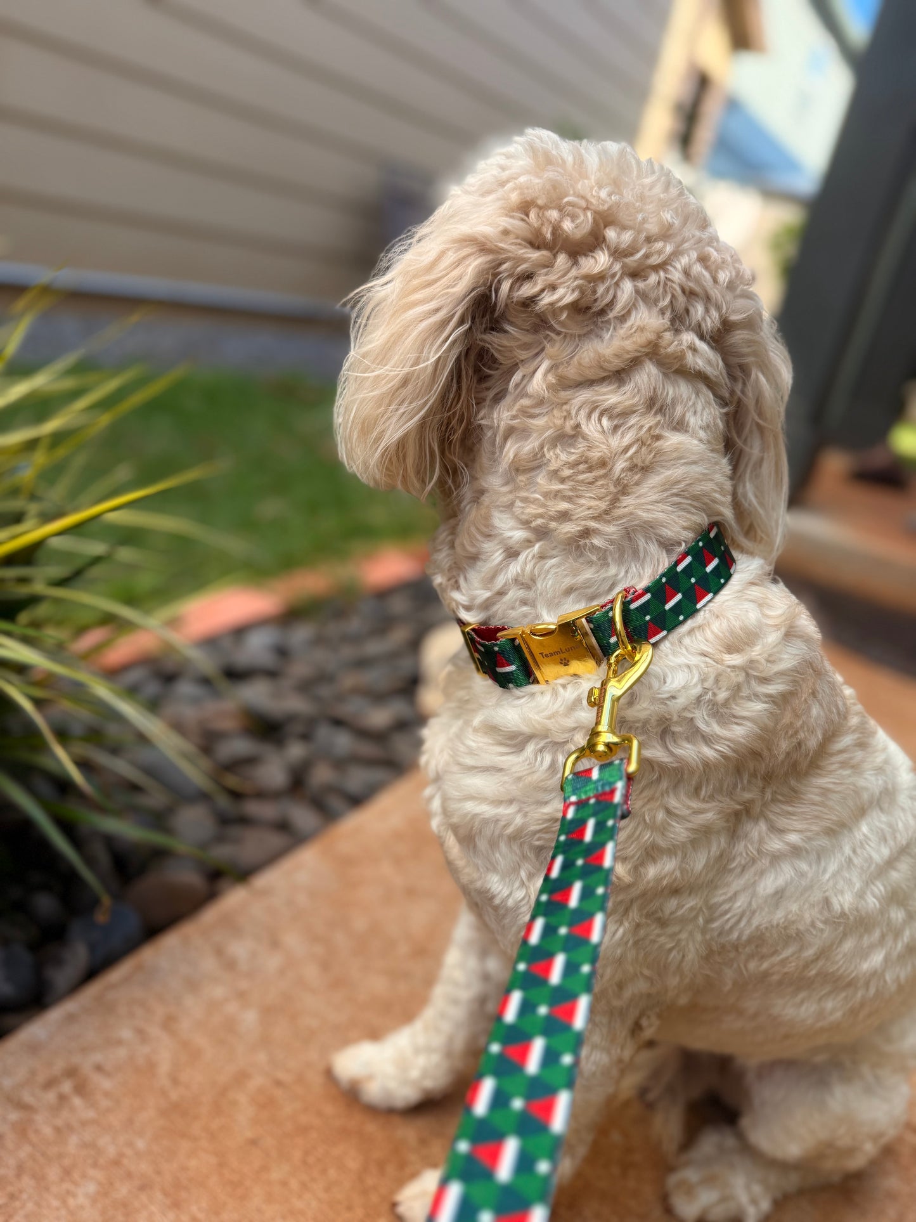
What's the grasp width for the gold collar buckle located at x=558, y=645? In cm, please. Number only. 2.3
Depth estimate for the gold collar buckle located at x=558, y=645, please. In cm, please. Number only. 45.4
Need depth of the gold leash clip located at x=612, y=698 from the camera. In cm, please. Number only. 41.6
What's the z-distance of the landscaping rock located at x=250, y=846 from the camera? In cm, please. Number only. 74.6
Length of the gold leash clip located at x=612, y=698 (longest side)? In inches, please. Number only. 2.4
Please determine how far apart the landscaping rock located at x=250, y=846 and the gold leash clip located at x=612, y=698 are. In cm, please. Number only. 39.9
